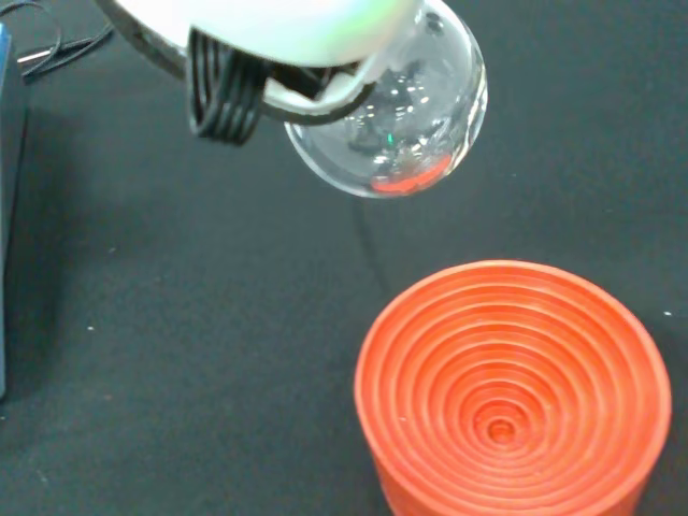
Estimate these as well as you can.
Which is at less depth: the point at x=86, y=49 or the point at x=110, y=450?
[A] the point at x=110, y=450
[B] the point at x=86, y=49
A

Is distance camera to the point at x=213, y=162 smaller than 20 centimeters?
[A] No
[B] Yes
A

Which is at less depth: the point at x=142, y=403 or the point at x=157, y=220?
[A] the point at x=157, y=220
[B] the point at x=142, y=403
B

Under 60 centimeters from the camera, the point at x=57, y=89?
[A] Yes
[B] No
A

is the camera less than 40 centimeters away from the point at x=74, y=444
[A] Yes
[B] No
A

